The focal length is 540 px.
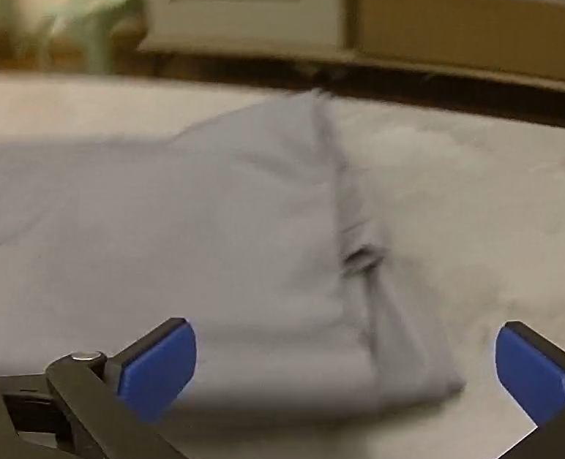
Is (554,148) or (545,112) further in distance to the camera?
(545,112)

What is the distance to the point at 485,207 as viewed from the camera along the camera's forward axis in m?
0.366

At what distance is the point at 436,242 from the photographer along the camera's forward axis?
1.125 feet

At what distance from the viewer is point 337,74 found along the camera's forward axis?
1519 millimetres

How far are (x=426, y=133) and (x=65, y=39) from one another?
1.577m

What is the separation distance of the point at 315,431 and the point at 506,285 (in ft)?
0.496

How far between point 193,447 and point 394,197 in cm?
22.7

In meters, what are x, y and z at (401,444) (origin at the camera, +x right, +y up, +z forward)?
(0.052, -0.098, 0.230)

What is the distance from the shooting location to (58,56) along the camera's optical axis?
6.238 ft

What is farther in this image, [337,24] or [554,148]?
[337,24]

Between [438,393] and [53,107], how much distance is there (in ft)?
1.648

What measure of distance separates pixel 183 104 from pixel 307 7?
0.921 meters

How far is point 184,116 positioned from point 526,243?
12.98 inches

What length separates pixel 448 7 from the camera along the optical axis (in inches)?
45.67

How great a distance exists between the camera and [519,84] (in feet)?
4.215

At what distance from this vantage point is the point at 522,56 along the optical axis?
3.810ft

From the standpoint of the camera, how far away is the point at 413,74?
1.410m

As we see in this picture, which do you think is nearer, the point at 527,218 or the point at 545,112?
the point at 527,218

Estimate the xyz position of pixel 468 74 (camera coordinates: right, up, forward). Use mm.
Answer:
(449, 383, 1242)

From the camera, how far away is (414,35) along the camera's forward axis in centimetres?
123.8

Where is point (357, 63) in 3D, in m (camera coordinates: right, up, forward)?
(0.187, 0.427, 1.341)
